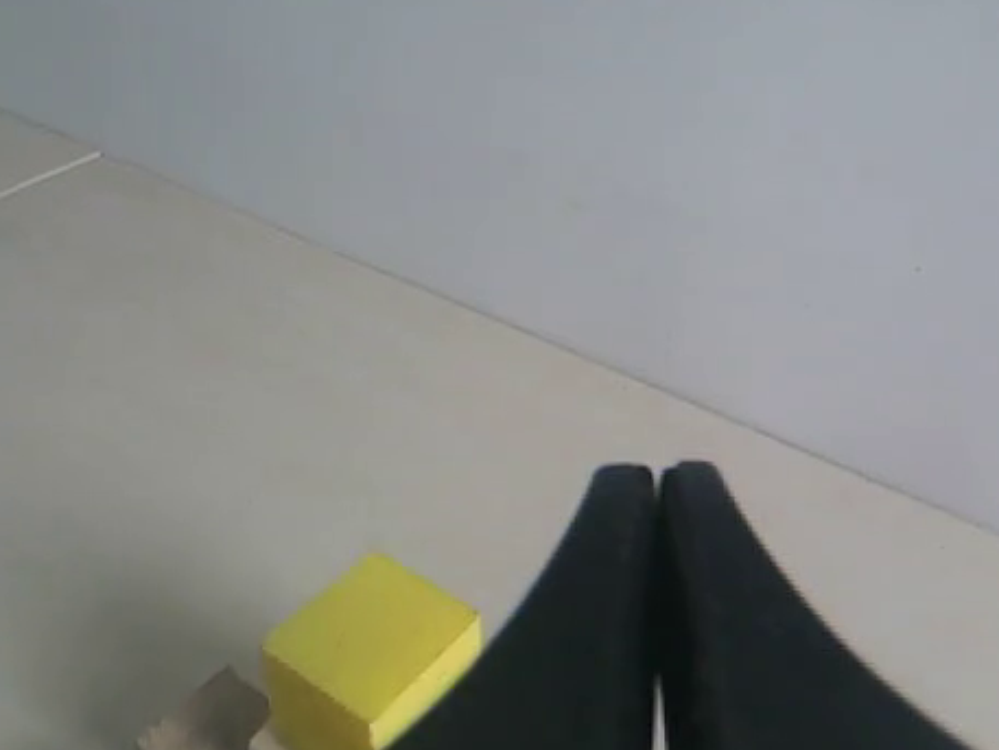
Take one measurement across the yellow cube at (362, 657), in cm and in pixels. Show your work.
True size ≈ 8.7 cm
Endpoints: (279, 735), (438, 588)
Size in the image = √((438 - 279)² + (735 - 588)²) = 217 px
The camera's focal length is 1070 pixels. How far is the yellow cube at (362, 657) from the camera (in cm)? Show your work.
Depth = focal length · true size / size in the image = 1070 · 8.7 / 217 = 42.9 cm
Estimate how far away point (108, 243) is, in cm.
90.7
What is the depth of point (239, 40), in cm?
86.4
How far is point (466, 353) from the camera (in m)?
0.808
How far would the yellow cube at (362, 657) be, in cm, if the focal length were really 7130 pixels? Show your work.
Depth = focal length · true size / size in the image = 7130 · 8.7 / 217 = 285.9 cm
